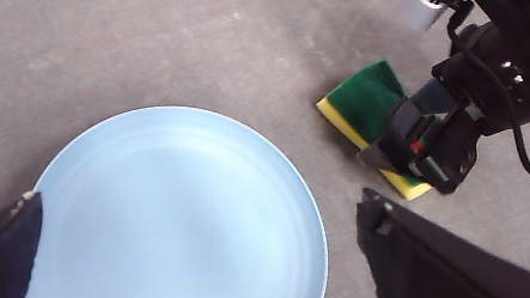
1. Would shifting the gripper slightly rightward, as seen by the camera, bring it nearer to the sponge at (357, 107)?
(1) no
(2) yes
(2) yes
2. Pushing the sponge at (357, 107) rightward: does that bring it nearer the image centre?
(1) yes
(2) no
(2) no
